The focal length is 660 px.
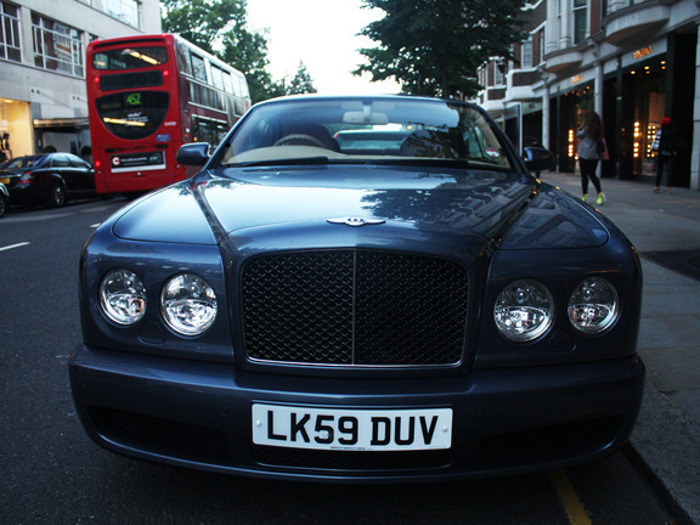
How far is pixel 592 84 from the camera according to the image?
23282 mm

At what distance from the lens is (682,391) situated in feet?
10.1

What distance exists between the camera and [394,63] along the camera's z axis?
22.4 metres

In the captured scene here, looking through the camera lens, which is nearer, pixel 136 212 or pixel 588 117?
pixel 136 212

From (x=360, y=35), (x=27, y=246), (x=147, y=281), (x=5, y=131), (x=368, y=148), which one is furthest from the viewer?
(x=5, y=131)

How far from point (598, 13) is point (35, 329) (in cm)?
2177

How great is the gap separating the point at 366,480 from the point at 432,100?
2.59 m

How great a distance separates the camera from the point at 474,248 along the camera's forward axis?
2.01 m

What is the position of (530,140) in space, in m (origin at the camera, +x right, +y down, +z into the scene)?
(9.76, -6.60, 35.68)

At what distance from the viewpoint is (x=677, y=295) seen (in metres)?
5.07

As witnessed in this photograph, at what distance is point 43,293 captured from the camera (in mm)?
5713

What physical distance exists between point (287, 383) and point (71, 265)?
19.4 ft

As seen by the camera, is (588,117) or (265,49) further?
(265,49)

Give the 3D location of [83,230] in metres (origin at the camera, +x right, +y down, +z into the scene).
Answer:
(-4.24, -0.51, 10.56)

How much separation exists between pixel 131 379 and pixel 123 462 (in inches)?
28.7

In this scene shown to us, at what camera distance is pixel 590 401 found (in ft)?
6.51

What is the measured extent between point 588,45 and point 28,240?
64.2ft

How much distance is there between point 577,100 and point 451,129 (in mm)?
24286

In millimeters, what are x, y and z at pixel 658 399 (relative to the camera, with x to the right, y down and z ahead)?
(1384, 614, 2958)

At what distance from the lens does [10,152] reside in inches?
1054

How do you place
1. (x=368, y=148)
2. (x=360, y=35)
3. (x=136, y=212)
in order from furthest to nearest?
(x=360, y=35) → (x=368, y=148) → (x=136, y=212)

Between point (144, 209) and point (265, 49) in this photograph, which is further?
point (265, 49)

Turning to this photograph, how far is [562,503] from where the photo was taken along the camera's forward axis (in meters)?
2.27
